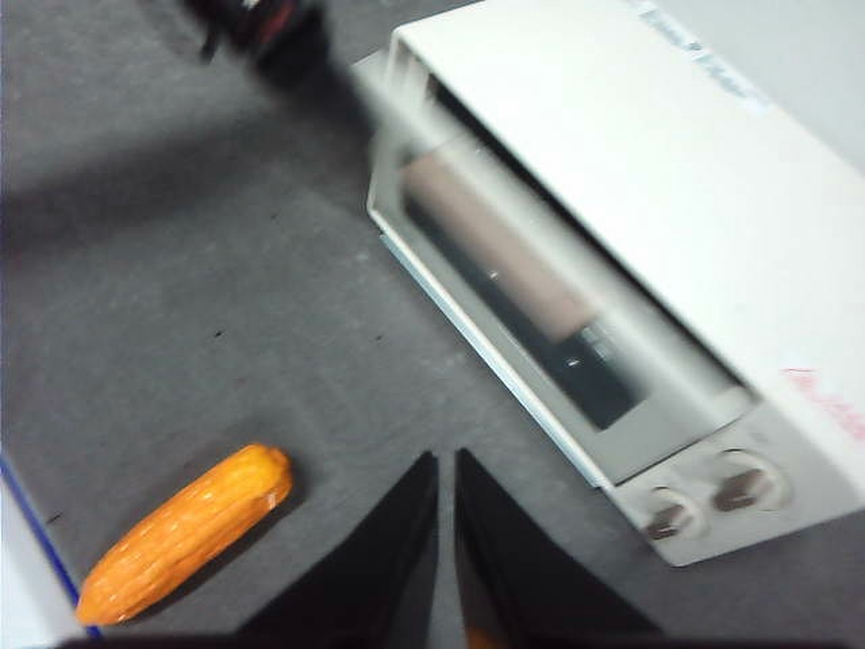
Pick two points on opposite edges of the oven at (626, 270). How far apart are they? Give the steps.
Real span ~ 27.1 cm
Edges: (500, 379), (798, 125)
Span in pixels = sqrt((798 - 500)**2 + (379 - 125)**2) = 392 px
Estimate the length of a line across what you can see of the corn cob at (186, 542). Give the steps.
Real span ~ 4.3 cm
Edges: (159, 507), (205, 566)
Span in pixels = sqrt((205 - 159)**2 + (566 - 507)**2) = 75 px
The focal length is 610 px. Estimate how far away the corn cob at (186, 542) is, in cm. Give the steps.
Depth = focal length * real span / span in pixels = 610 * 4.3 / 75 = 35.0 cm
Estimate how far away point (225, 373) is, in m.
0.44
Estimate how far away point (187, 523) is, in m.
0.35
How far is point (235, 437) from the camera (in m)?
0.42
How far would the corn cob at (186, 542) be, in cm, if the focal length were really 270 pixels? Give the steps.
Depth = focal length * real span / span in pixels = 270 * 4.3 / 75 = 15.5 cm
